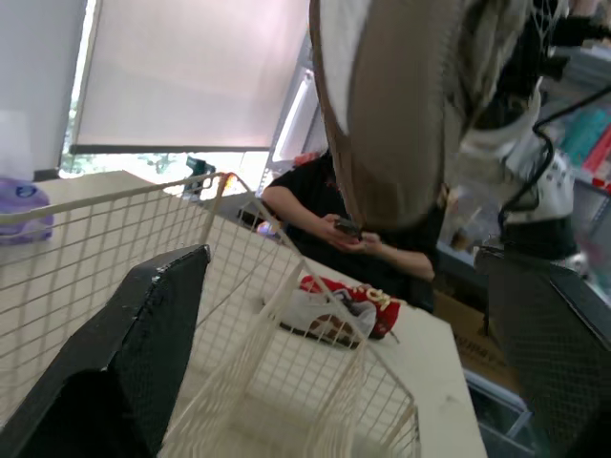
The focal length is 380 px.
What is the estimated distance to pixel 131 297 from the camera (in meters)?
0.068

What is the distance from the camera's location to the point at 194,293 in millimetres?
93

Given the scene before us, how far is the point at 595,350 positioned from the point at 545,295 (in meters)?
0.014

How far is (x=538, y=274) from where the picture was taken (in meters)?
0.076

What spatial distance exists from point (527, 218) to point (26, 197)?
0.591 m

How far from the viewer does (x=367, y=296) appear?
1.977 ft

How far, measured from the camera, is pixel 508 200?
0.345 m

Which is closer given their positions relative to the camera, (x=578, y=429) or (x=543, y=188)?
(x=578, y=429)

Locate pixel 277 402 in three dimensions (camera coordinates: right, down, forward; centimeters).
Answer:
(-3.3, 18.5, 40.3)

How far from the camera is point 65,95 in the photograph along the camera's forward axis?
0.861 meters

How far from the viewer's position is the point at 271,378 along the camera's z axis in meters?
0.432

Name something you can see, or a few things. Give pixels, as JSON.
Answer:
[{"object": "person", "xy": [353, 239]}]

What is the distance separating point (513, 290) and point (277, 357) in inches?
16.46

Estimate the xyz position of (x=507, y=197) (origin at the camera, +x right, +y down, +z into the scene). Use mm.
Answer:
(183, -31, 343)

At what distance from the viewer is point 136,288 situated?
0.230 feet

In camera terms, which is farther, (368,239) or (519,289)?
(368,239)

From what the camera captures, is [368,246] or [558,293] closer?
[558,293]

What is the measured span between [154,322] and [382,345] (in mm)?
584
